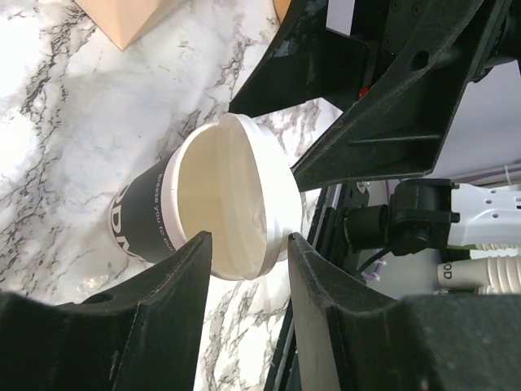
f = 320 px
left or right of the jaws: the paper bag @ 124,19 For the paper bag @ 124,19, it's left.
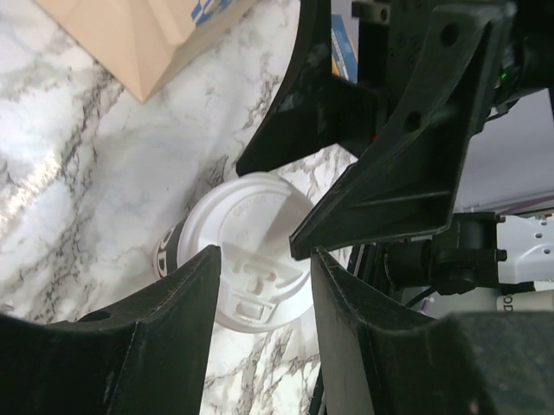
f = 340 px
left or right of the jaws: the paper bag @ 143,41 For the paper bag @ 143,41, it's left.
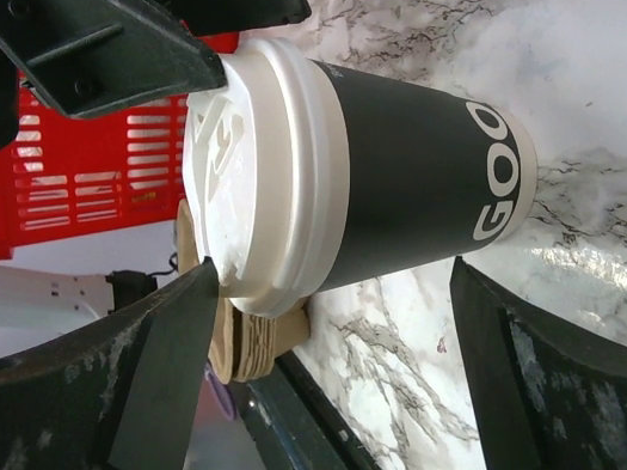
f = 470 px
left or right of the jaws: the brown cup carrier @ 246,342 For the brown cup carrier @ 246,342, it's left.
